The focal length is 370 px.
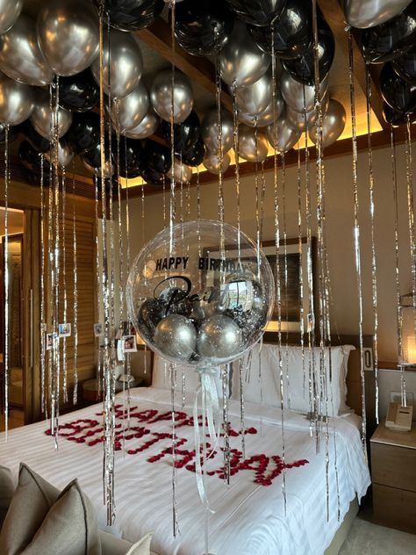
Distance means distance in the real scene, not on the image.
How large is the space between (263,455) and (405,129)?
2353 millimetres

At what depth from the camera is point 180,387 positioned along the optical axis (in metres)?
3.21

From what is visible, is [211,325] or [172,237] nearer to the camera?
[211,325]

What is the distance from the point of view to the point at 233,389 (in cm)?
308

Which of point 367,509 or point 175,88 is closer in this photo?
point 175,88

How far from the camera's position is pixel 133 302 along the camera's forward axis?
4.56 feet

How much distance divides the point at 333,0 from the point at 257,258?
930 millimetres

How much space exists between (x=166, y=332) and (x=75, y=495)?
532 millimetres

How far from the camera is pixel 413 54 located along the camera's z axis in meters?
1.46

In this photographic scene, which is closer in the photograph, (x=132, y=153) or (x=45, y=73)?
(x=45, y=73)

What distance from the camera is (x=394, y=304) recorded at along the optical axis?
2.79 metres

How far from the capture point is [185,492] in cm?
169

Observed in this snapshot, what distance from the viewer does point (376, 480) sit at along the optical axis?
2338 mm

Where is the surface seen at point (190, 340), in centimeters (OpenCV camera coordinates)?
(-5, 19, 113)

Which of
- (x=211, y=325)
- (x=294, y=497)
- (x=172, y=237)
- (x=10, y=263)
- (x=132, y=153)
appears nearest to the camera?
(x=211, y=325)

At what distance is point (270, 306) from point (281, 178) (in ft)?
7.23

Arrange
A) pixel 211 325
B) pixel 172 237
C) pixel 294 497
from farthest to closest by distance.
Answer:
pixel 294 497
pixel 172 237
pixel 211 325

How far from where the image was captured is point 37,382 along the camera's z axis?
3574 mm

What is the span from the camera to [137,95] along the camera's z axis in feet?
6.05

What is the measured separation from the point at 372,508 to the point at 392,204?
2128 millimetres

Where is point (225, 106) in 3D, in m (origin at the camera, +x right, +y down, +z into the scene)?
(0.11, -1.00, 2.20)

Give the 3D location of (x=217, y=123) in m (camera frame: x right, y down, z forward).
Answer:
(0.05, -0.90, 2.19)

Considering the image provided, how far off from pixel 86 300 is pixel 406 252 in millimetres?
3128
